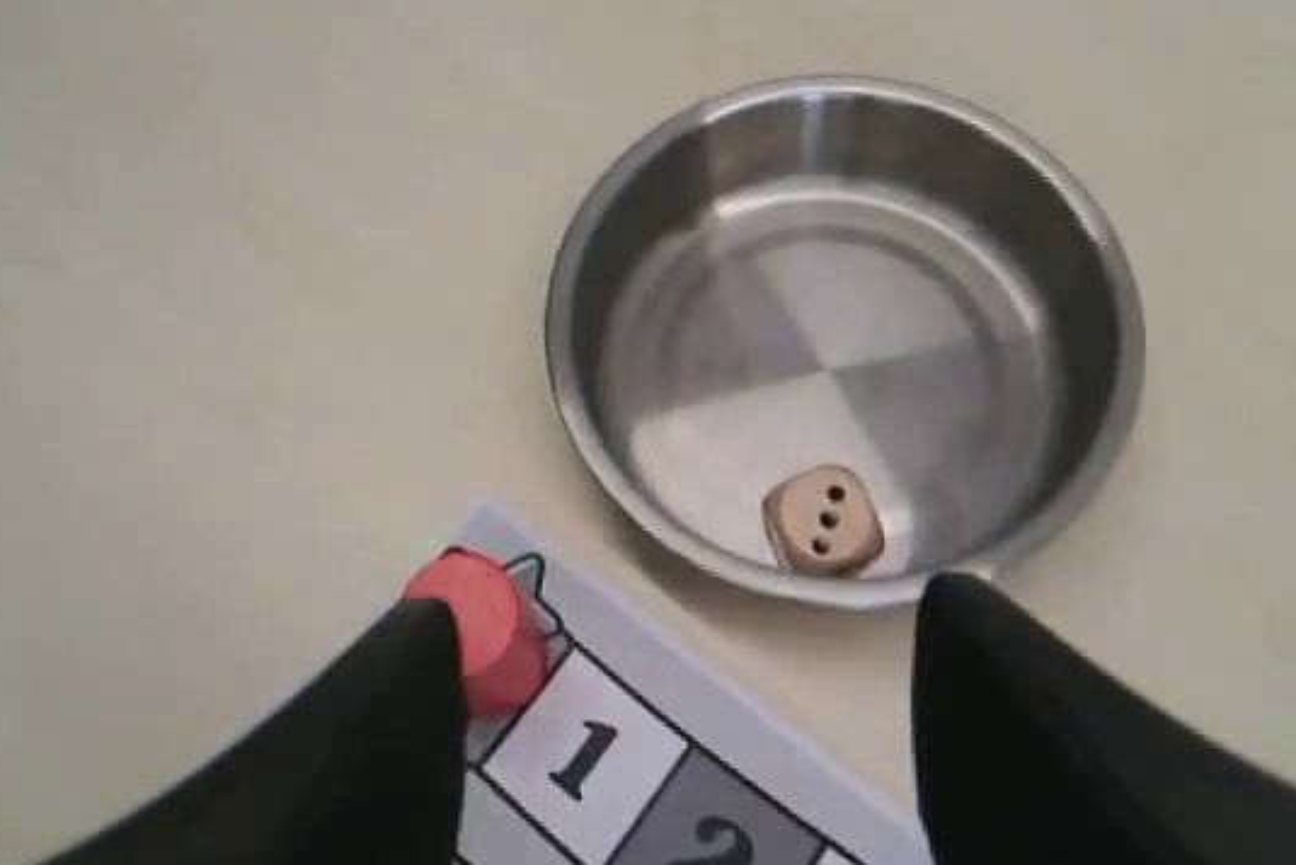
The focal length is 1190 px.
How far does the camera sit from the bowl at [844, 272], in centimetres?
41.4 cm
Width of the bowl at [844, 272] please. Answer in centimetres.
17.6 cm
